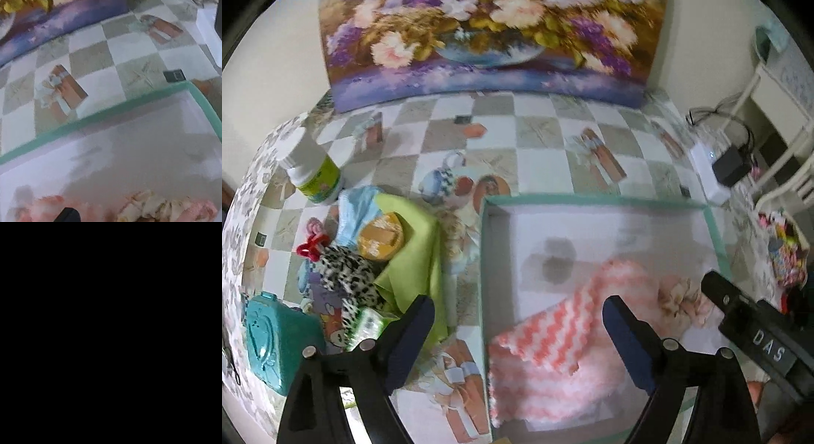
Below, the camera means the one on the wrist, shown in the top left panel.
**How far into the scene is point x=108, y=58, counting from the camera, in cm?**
Roughly 30.3 centimeters from the viewpoint.

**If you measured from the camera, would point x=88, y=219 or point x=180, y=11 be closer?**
Point x=88, y=219, by the look of it.

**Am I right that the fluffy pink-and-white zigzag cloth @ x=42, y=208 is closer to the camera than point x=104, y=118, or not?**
Yes.

